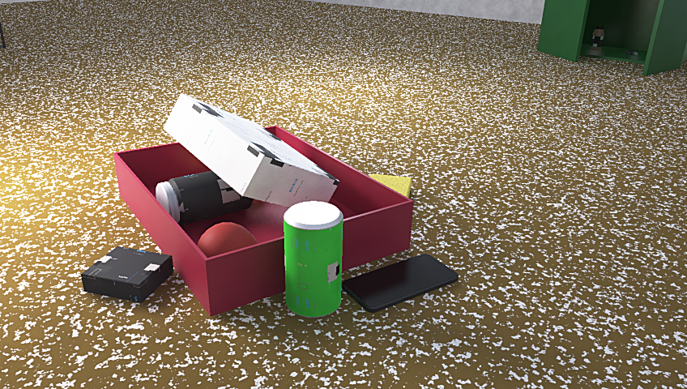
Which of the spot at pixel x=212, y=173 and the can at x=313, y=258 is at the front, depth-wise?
the can at x=313, y=258
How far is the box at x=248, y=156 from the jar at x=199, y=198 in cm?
around 14.2 centimetres
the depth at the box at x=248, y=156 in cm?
around 72.5 centimetres
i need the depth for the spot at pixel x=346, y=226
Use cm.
around 72.1 centimetres
